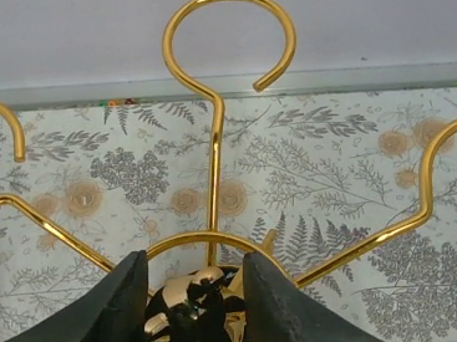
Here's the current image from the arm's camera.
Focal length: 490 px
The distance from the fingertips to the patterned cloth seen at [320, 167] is 36.1 cm.
